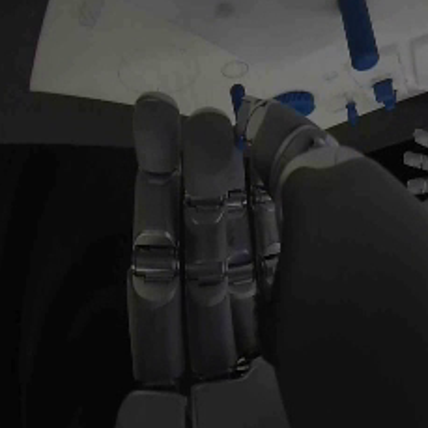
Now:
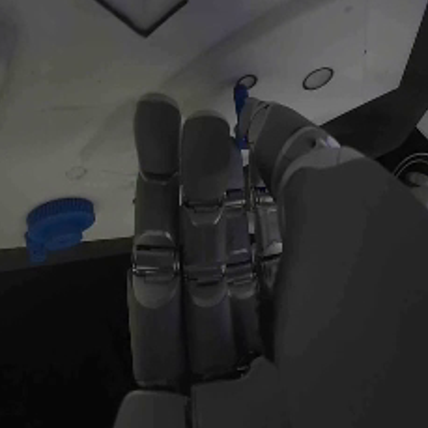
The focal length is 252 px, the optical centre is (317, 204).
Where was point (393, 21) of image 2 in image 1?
out of view
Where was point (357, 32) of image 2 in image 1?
out of view
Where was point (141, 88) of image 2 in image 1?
[408, 37]
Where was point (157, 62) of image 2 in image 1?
[426, 28]
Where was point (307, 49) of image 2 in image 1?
out of view
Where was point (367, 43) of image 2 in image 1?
out of view
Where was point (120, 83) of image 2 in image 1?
[404, 32]
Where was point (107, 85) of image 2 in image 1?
[399, 30]
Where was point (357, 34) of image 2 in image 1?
out of view
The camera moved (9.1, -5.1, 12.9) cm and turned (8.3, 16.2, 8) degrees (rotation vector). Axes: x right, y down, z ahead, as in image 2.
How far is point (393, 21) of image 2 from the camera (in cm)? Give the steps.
Match in image 1: out of view, so can't triangulate
Estimated depth ≈ 13.8 cm
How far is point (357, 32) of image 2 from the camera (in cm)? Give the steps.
Match in image 1: out of view, so can't triangulate
Estimated depth ≈ 13.6 cm
